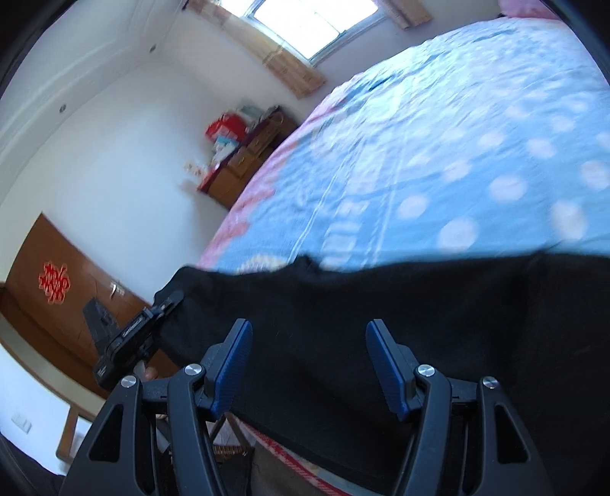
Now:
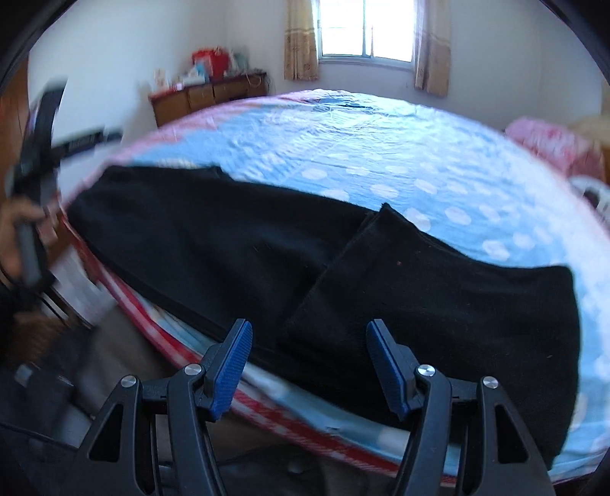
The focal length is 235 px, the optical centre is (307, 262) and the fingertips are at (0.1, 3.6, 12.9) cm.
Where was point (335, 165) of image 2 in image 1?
[425, 177]
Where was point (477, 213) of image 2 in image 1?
[604, 152]
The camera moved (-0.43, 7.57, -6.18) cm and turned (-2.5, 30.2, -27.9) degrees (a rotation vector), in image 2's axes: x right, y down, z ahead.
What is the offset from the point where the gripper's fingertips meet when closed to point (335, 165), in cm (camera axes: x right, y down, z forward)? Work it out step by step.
Match in image 1: (425, 177)
Lens distortion: too large to triangulate
Depth ≈ 29.5 cm
Right of the camera ≈ 3.7 cm
Down from the camera ≈ -13.0 cm
From the fingertips = (right, down, depth) - fingertips = (3.7, -13.0, 29.5) - (0.1, 3.6, 12.9) = (3.6, -16.6, 16.6) cm
Between the fingers? no
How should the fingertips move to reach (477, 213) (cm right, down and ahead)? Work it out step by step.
Match in image 1: (604, 152)
Lens distortion: too large to triangulate
Depth ≈ 21.4 cm
Right of the camera ≈ 19.6 cm
Down from the camera ≈ -5.6 cm
From the fingertips = (right, down, depth) - fingertips = (19.6, -5.6, 21.4) - (0.1, 3.6, 12.9) = (19.5, -9.2, 8.5) cm
Between the fingers? no
